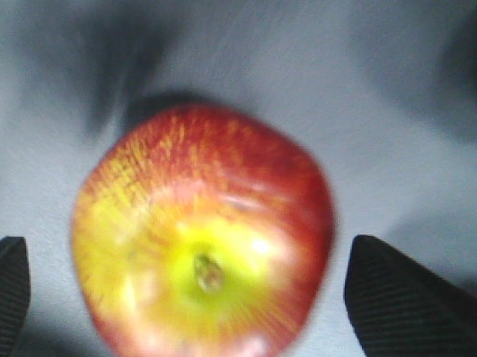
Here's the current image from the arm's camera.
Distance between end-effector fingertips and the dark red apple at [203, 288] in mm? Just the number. 13
